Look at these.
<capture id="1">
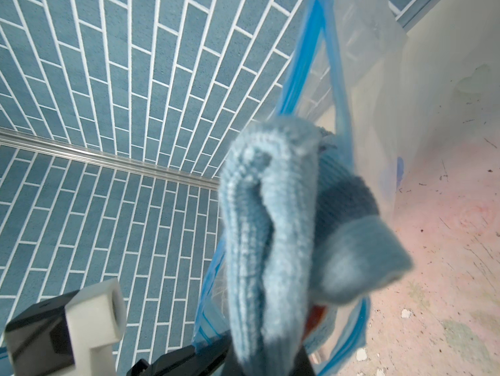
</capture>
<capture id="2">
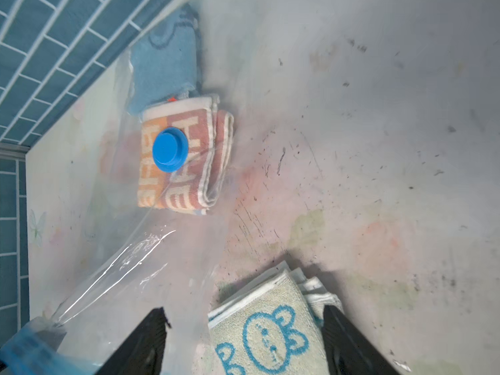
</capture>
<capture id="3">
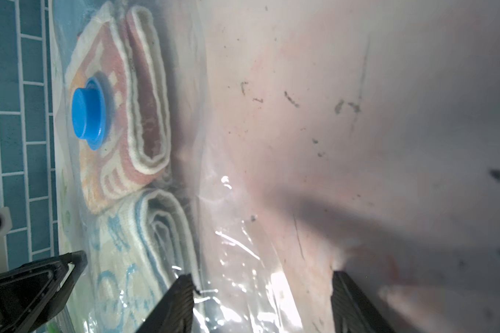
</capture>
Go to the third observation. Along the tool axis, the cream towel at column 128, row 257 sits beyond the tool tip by 6.3 centimeters.
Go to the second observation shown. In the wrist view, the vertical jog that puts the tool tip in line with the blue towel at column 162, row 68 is 8.7 centimeters up.
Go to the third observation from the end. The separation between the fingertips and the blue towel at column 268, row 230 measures 4.9 centimeters.
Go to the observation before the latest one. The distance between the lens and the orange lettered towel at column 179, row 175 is 28.7 centimeters.
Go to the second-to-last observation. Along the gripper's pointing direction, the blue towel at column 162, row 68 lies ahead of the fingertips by 30.0 centimeters.
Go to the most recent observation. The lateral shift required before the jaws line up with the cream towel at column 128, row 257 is 9.4 centimeters to the left.
